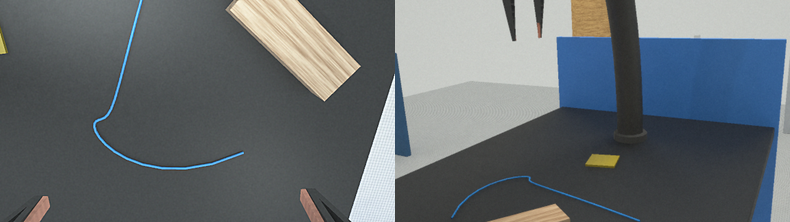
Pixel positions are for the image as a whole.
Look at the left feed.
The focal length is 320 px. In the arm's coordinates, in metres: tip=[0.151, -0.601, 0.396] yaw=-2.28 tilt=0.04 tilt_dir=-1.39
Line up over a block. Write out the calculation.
Block: at (297, 42)
Going straight down, the gripper lands at: (183, 59)
Error right in the picture ~ 0.127 m
Error up in the picture ~ 0.021 m
Picture right, in the arm's axes = (cos(yaw), sin(yaw)) = (cos(-2.28), sin(-2.28)) = (-0.651, -0.759)
Picture up, in the arm's axes = (-sin(yaw), cos(yaw)) = (0.759, -0.651)
Move = error right * picture right + error up * picture up = 0.127 * (-0.651, -0.759) + 0.021 * (0.759, -0.651) = (-0.067, -0.110) m
Target = tip + move = (0.151, -0.601) + (-0.067, -0.110) = (0.084, -0.711) m
Distance to move = sqrt((-0.067)**2 + (-0.110)**2) = 0.129 m
Lined up already (within 0.02 m)? 0.129 >= 0.02, so no
